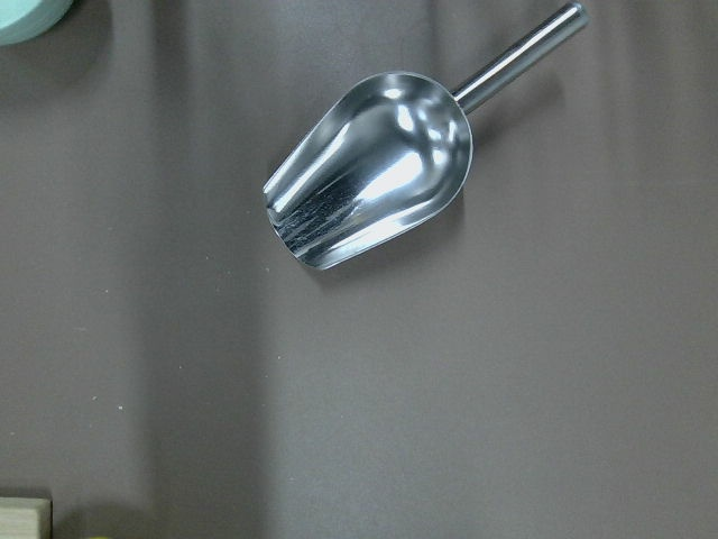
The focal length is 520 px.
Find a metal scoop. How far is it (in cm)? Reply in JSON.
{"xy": [370, 168], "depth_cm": 34.9}
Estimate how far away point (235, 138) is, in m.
0.370
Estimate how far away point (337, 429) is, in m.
0.371
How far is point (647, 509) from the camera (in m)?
0.373
